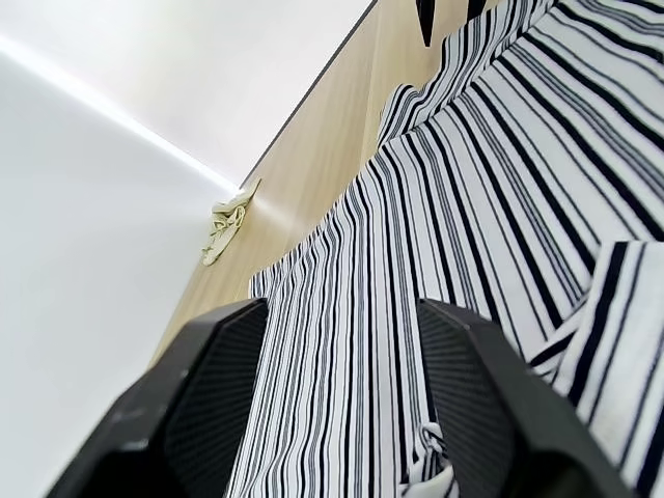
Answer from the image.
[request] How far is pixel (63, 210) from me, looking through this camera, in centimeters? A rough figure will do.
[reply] 68 centimeters.
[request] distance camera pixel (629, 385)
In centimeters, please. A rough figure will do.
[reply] 9 centimeters.
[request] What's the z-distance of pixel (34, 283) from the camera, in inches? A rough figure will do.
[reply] 24 inches.
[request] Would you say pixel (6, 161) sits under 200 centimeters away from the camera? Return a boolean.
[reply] True
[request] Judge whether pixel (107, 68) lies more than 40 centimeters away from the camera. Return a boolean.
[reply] True
